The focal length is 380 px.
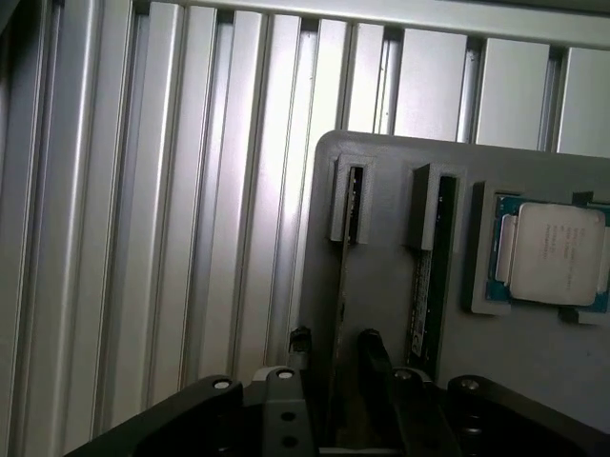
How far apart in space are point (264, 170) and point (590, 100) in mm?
159

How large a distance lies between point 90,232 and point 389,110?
15.5 centimetres

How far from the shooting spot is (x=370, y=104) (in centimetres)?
17.8

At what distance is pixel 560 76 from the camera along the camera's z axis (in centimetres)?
17.9

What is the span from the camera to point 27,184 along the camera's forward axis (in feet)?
0.581

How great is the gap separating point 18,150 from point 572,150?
0.867ft

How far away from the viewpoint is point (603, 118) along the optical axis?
0.177 meters

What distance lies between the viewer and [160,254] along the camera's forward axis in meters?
0.180

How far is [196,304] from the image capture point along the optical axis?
18.1 cm

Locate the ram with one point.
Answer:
(343, 276)

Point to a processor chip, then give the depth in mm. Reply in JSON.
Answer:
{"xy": [549, 252], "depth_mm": 157}

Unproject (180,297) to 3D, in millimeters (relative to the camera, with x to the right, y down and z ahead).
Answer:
(-59, 31, 180)

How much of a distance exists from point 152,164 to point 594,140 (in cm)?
21.1

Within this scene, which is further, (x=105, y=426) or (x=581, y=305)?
(x=105, y=426)

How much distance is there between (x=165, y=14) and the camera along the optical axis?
0.577 feet

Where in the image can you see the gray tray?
(381, 167)

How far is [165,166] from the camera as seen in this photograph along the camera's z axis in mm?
179

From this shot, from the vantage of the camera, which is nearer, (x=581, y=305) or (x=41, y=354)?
(x=581, y=305)

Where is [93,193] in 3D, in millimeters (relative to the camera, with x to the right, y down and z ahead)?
(-101, -19, 179)
